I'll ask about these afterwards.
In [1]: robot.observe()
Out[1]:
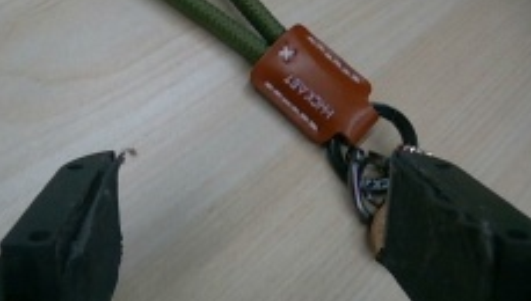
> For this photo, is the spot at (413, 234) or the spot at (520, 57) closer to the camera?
The spot at (413, 234).
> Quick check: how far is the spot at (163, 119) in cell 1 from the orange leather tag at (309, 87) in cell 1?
Around 4.5 cm.
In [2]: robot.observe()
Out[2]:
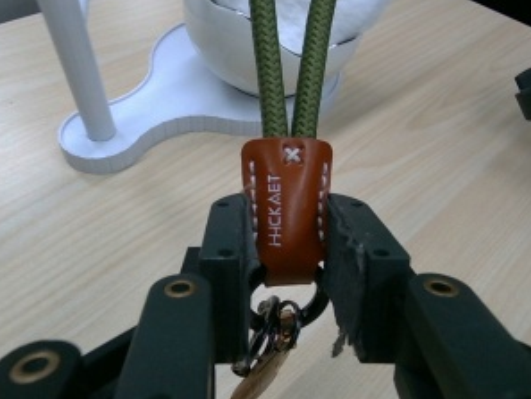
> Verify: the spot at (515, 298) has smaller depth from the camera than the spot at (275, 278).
Nope.
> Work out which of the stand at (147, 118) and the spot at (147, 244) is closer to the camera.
The spot at (147, 244).
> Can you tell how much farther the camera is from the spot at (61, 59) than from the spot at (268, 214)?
Around 13.1 cm.
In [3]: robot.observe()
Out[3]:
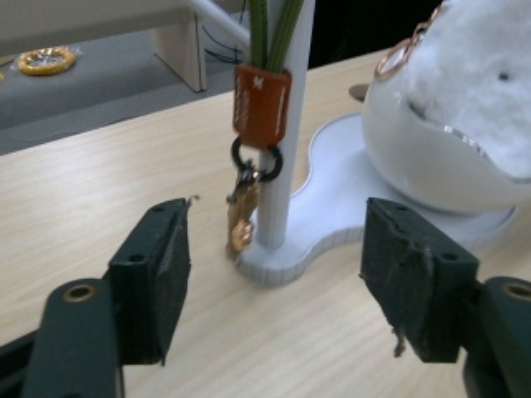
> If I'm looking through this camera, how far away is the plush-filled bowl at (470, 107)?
Around 21.2 cm.
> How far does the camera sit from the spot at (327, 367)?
Around 19.7 cm.
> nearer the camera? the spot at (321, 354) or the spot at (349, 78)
The spot at (321, 354).
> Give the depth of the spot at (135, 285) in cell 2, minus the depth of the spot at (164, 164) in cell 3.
-9.3 cm.
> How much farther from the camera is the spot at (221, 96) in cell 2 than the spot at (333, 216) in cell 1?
15.2 cm.
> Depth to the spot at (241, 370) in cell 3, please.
Around 19.2 cm.
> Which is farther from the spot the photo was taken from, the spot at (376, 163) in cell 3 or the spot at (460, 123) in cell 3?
The spot at (376, 163) in cell 3.
